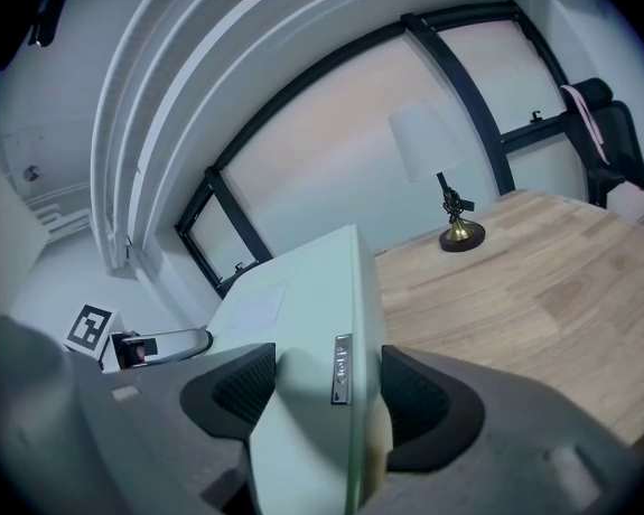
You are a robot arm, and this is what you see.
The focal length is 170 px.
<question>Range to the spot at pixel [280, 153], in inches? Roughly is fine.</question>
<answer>38</answer>
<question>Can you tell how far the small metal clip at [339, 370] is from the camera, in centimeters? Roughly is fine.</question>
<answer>8</answer>
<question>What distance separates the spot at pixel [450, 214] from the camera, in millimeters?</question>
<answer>369</answer>
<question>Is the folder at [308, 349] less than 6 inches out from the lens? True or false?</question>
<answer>True</answer>
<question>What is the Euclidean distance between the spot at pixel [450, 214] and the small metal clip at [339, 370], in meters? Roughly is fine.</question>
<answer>0.47</answer>
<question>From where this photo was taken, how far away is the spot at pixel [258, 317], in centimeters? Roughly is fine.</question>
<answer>13</answer>
